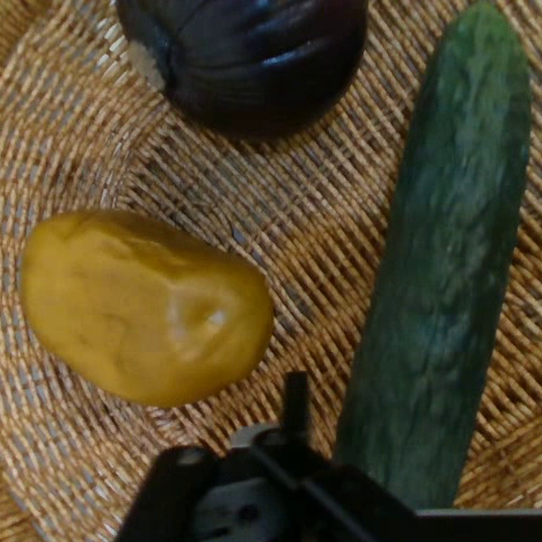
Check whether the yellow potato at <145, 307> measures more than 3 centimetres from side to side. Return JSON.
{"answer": true}
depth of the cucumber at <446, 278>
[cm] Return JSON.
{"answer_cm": 19.6}
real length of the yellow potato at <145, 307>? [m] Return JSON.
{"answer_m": 0.089}
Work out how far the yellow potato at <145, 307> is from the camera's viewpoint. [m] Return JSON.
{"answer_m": 0.229}
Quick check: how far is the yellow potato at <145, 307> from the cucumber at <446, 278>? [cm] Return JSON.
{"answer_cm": 9.8}
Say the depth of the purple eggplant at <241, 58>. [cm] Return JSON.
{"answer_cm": 19.7}
